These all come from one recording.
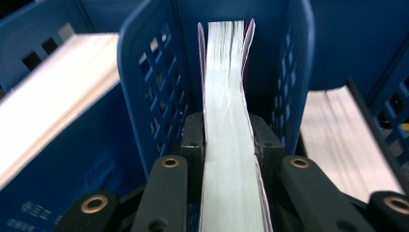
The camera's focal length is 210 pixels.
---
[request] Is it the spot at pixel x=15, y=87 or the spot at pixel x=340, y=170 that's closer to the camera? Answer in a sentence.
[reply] The closer one is the spot at pixel x=340, y=170.
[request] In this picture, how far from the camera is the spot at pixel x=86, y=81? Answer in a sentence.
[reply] Its depth is about 0.122 metres.
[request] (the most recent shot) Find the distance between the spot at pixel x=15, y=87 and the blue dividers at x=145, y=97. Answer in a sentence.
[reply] The distance is about 0.083 metres.
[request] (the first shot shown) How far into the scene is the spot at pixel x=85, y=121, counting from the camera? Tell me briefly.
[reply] Close to 0.109 metres.
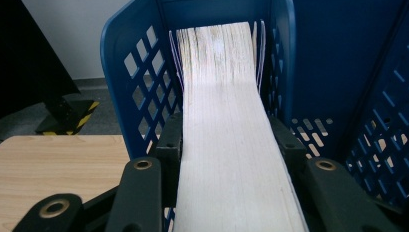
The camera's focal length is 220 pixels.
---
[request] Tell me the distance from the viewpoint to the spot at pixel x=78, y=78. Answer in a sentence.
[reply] It's about 1.633 metres away.
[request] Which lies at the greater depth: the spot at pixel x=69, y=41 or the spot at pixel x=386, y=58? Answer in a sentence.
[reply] It's the spot at pixel x=69, y=41.
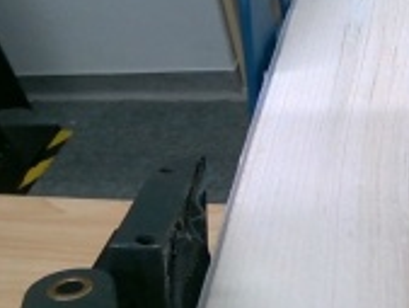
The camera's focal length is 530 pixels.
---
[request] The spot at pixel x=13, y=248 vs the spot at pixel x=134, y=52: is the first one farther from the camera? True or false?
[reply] False.
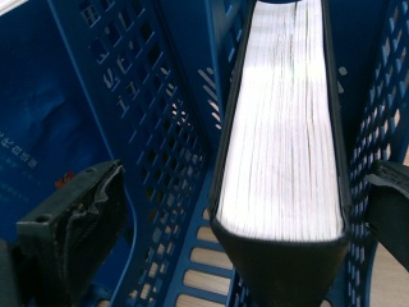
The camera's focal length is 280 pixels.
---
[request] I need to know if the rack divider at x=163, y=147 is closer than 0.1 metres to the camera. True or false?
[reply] False.
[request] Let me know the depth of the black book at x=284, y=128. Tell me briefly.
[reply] Roughly 0.097 metres from the viewpoint.
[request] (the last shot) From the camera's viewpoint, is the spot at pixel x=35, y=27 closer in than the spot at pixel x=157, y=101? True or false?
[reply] True.
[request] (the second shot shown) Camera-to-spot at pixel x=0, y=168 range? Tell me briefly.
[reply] 0.423 metres, roughly.
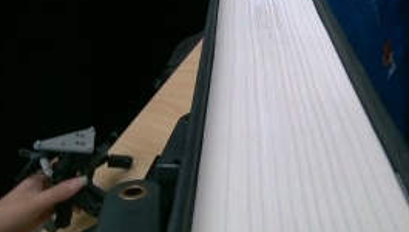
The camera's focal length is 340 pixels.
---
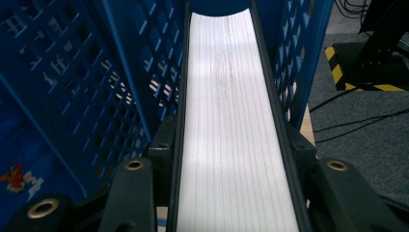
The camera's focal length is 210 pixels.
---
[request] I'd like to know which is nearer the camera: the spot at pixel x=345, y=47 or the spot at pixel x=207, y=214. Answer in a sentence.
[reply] That's the spot at pixel x=207, y=214.
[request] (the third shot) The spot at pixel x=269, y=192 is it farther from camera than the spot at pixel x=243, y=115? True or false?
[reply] False.
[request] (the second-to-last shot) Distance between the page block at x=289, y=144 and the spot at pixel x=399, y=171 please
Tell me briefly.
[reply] About 0.025 metres, straight-line.
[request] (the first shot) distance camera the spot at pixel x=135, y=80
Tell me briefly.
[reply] Maybe 0.111 metres.
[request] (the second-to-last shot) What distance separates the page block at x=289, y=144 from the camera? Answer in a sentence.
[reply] Its depth is about 0.079 metres.
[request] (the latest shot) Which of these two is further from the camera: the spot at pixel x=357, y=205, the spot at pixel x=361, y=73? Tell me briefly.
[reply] Probably the spot at pixel x=361, y=73.
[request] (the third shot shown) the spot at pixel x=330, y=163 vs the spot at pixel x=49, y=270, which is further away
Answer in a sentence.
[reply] The spot at pixel x=49, y=270 is deeper.
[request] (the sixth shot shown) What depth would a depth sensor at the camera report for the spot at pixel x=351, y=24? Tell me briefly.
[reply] Roughly 1.329 metres from the viewpoint.
